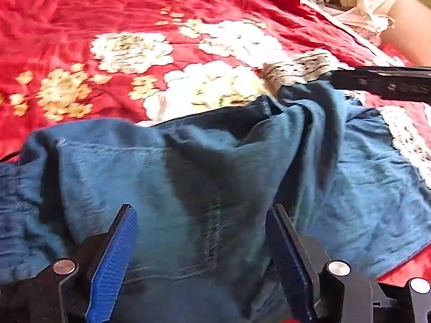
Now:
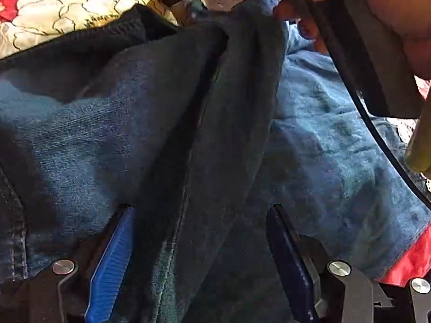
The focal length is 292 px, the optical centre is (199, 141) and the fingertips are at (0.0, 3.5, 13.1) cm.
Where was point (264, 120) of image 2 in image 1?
[335, 161]
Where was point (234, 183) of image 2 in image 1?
[319, 195]
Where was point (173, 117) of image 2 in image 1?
[290, 157]
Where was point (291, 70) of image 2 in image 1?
[347, 132]
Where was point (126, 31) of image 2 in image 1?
[260, 110]
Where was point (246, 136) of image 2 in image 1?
[327, 169]
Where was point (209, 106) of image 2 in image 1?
[307, 152]
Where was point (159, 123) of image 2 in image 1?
[283, 161]
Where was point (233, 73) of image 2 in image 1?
[316, 136]
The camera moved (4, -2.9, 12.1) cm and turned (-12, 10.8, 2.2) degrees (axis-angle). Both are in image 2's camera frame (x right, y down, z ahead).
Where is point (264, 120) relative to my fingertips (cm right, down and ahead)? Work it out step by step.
In image 1: (335, 161)
Lens distortion: too large to triangulate
Depth ≈ 14.0 cm
Right of the camera = (x - centre x) × depth / focal length = (264 - 199) × 14.0 / 292 = 3.1 cm
Down from the camera = (y - centre y) × depth / focal length = (120 - 141) × 14.0 / 292 = -1.0 cm
Offset = (right, down, depth) - fingertips = (3.1, -1.0, 14.0) - (0.0, 3.5, 13.1) = (3.1, -4.5, 0.9) cm
If I closed now, would that point be between the fingertips? no
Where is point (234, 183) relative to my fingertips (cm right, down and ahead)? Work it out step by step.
In image 1: (319, 195)
Lens distortion: too large to triangulate
Depth ≈ 12.7 cm
Right of the camera = (x - centre x) × depth / focal length = (234 - 199) × 12.7 / 292 = 1.5 cm
Down from the camera = (y - centre y) × depth / focal length = (183 - 141) × 12.7 / 292 = 1.8 cm
Offset = (right, down, depth) - fingertips = (1.5, 1.8, 12.7) - (0.0, 3.5, 13.1) = (1.5, -1.7, -0.4) cm
If I closed now, would that point be between the fingertips? maybe
